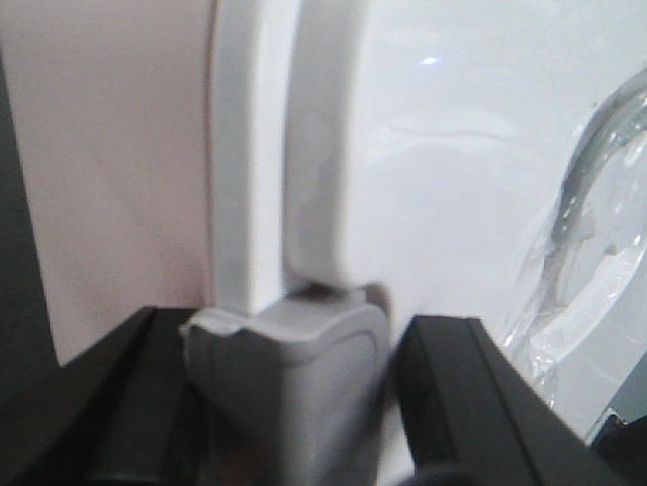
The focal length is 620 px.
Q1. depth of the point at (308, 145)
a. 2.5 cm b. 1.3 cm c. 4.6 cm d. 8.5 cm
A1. d.

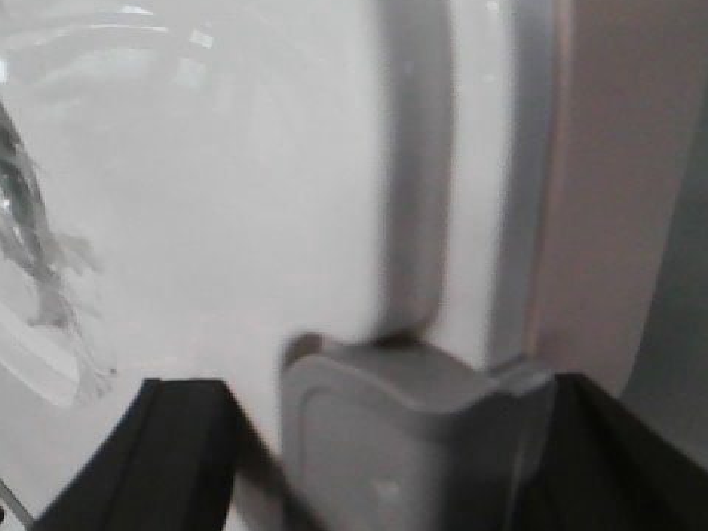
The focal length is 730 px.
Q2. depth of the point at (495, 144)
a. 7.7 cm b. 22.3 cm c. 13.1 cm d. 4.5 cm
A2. a.

